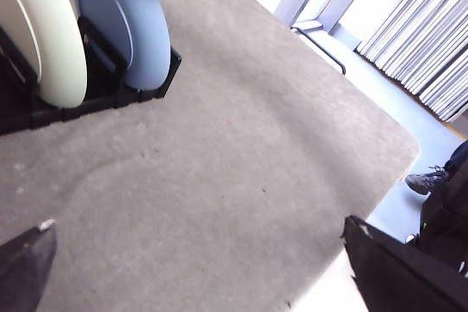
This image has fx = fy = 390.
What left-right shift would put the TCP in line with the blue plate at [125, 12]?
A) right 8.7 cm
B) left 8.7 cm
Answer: B
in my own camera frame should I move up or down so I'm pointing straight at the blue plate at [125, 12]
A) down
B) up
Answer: B
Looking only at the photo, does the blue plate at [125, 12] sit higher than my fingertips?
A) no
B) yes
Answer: B
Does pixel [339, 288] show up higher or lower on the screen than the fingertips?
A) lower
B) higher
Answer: A
